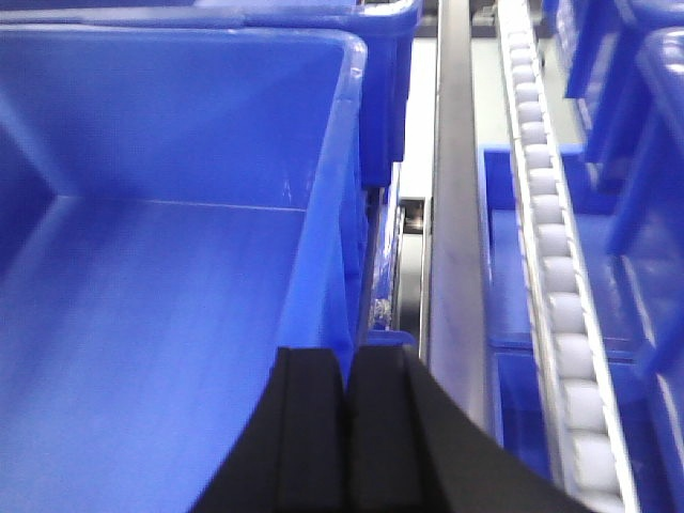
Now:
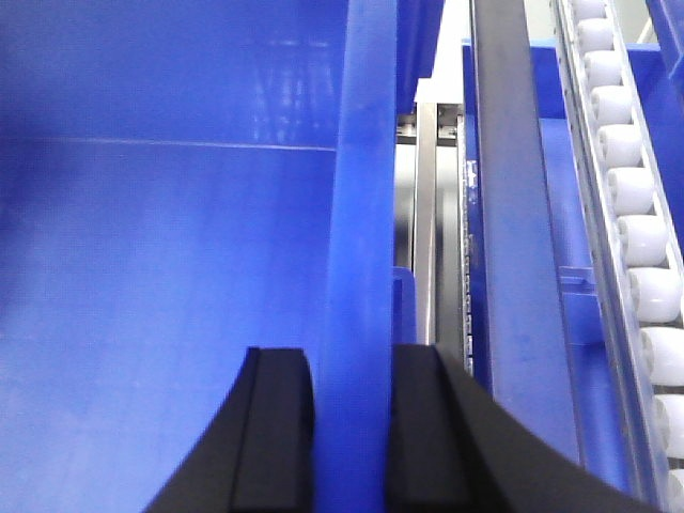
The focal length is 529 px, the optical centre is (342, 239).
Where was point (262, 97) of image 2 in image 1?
[276, 170]
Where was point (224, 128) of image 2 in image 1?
[249, 194]
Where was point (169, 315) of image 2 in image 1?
[203, 321]
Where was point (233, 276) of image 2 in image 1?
[250, 294]
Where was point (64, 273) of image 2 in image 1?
[130, 293]
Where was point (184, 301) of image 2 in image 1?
[214, 311]
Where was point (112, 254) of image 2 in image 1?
[165, 280]
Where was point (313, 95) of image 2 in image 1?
[311, 168]
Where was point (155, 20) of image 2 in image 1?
[208, 119]
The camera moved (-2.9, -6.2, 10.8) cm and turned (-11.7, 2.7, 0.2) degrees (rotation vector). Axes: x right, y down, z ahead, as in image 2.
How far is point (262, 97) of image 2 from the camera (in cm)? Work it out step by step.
Same point in image 1: (276, 170)
Lens distortion: small
With the camera's turn undone = (276, 170) rotated by (11.7, -2.7, -0.2) degrees = (246, 55)
Shift in y = 55 - 97 = -42 px
Pixels from centre = 55 - 239 = -184 px
Depth = (focal length × move down - pixels from centre × move ahead) / shift = (529 × (-6.2) - (-184) × 10.8) / (-42) = (-3279.8 - (-1987.2)) / (-42) = -1292.6 / (-42) = 30.8 cm
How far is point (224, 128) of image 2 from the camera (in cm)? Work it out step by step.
Same point in image 1: (249, 194)
Lens distortion: small
With the camera's turn undone = (249, 194) rotated by (11.7, -2.7, -0.2) degrees = (218, 81)
Shift in y = 81 - 128 = -47 px
Pixels from centre = 81 - 239 = -158 px
Depth = (focal length × move down - pixels from centre × move ahead) / shift = (529 × (-6.2) - (-158) × 10.8) / (-47) = (-3279.8 - (-1706.4)) / (-47) = -1573.4 / (-47) = 33.5 cm
